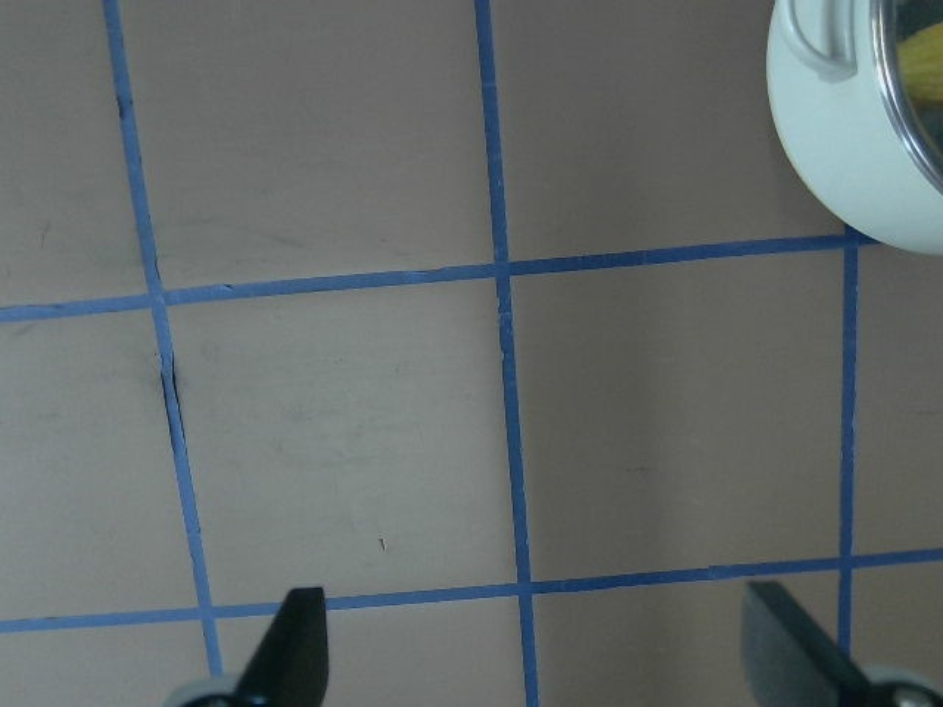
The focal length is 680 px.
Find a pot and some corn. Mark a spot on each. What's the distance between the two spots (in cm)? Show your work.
Pot: at (862, 148), depth: about 35.8 cm
Corn: at (921, 50), depth: about 37.6 cm
Offset in the image plane: about 7.4 cm
Depth offset = 37.6 - 35.8 = 1.8 cm
Straight-line distance = sqrt(offset in the image plane^2 + depth offset^2) = sqrt(7.4^2 + 1.8^2) = 7.6 cm
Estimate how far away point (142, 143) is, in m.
0.455
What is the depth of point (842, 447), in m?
0.492
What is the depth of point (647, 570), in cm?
50.8
